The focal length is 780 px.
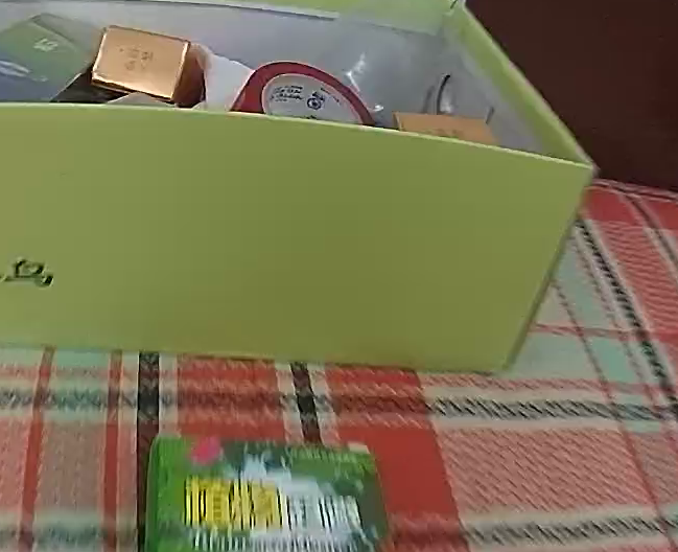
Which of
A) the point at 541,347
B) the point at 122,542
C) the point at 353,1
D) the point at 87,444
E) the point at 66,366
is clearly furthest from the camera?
the point at 353,1

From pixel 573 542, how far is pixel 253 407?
10.9 cm

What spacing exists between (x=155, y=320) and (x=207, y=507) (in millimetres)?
82

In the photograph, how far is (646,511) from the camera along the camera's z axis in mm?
241

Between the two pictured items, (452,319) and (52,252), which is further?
(452,319)

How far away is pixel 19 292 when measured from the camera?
8.75 inches

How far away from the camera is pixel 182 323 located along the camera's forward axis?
0.784ft

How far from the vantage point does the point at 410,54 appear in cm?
35.1

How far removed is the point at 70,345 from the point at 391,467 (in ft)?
0.36

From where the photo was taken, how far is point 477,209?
0.739 ft

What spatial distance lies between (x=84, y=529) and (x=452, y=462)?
0.12 m

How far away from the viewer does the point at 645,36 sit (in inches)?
15.75

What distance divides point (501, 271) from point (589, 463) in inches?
2.91

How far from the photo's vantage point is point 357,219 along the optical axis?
0.731 feet

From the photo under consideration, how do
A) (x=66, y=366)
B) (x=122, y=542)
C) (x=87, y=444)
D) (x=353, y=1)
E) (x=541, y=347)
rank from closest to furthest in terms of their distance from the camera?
(x=122, y=542)
(x=87, y=444)
(x=66, y=366)
(x=541, y=347)
(x=353, y=1)

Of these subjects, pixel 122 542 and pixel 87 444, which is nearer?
pixel 122 542

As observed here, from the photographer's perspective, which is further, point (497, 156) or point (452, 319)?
point (452, 319)

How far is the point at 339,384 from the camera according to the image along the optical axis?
0.25 m

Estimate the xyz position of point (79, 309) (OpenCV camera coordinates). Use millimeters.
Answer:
(-79, 9, 230)

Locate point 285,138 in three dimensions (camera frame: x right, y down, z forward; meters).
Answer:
(-0.013, -0.036, 0.203)

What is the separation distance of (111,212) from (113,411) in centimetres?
6.0

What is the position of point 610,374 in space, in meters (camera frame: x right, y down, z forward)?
(0.108, 0.035, 0.292)

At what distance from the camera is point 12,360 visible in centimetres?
23.0
